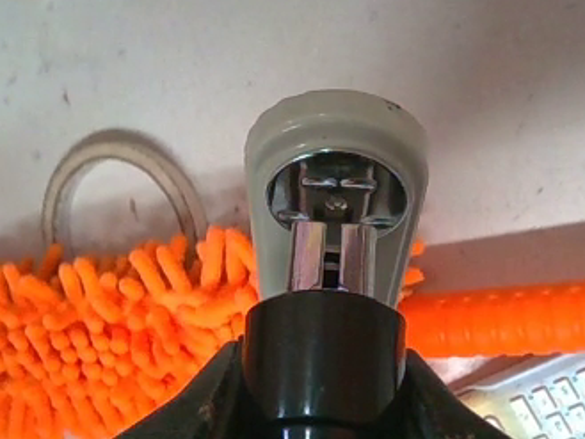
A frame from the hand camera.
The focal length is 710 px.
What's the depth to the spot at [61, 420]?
Roughly 338 millimeters from the viewpoint.

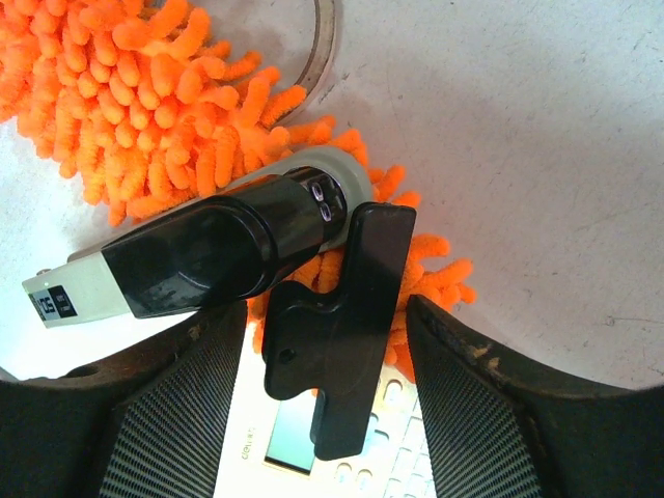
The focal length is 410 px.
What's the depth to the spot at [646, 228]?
Roughly 177 millimeters from the viewpoint.

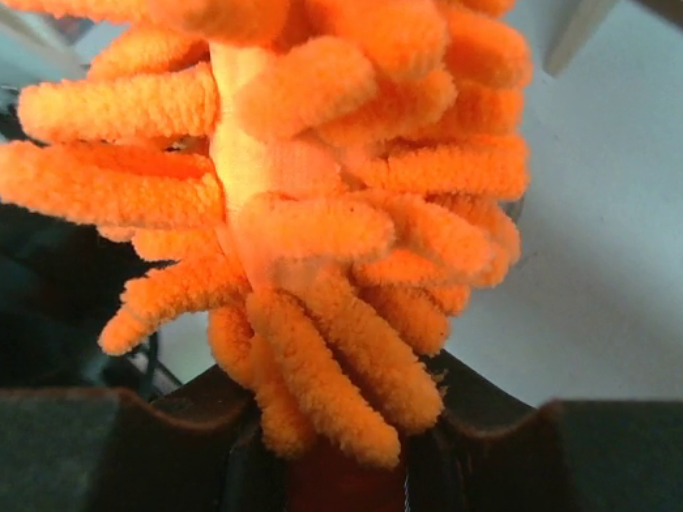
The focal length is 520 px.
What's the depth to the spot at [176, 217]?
Roughly 72 millimeters from the viewpoint.

